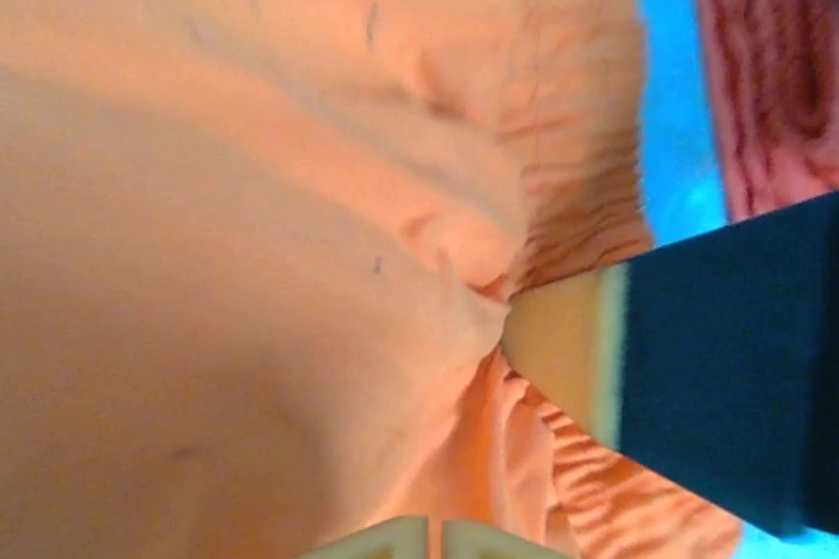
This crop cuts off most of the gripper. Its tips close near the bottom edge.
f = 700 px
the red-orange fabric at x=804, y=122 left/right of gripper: right
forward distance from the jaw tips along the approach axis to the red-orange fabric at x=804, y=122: 19.4 centimetres
